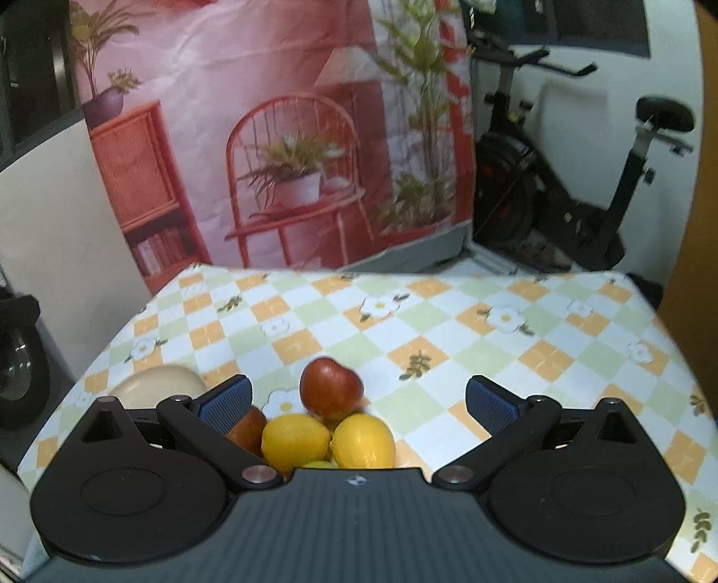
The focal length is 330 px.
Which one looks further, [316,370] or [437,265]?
[437,265]

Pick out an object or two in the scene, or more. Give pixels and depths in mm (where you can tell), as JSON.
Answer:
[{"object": "cream plate", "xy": [157, 385], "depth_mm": 381}, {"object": "green fruit", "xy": [321, 464]}, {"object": "darker red-brown fruit", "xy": [249, 428], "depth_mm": 281}, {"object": "red apple", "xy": [330, 393], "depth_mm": 305}]

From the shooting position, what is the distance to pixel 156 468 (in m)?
0.05

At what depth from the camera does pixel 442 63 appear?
3.079 feet

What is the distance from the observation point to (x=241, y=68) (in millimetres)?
689

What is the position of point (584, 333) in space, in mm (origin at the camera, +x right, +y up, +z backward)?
(300, -51, -365)

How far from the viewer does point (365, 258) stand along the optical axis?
1.17 meters

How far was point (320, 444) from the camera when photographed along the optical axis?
0.27 metres

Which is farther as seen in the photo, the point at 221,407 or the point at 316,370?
the point at 316,370

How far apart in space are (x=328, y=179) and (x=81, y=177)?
87.6cm

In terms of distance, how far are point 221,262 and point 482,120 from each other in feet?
3.73

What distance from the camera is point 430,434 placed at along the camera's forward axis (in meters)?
0.30

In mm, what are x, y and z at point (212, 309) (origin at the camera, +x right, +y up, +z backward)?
(-246, -25, -533)

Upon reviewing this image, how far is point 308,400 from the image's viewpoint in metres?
0.32

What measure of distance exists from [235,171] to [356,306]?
58.6 centimetres

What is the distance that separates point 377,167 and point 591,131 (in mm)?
903

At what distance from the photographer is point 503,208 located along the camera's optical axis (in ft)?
4.17
